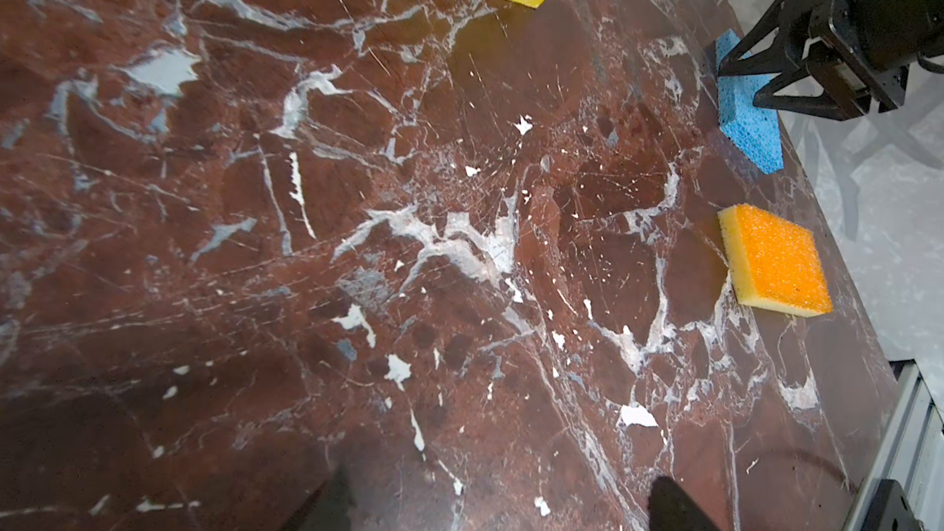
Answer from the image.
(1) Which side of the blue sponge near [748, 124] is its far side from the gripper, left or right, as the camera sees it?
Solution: right
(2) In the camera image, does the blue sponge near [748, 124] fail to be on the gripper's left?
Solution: yes
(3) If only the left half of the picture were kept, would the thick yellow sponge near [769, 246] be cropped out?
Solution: yes
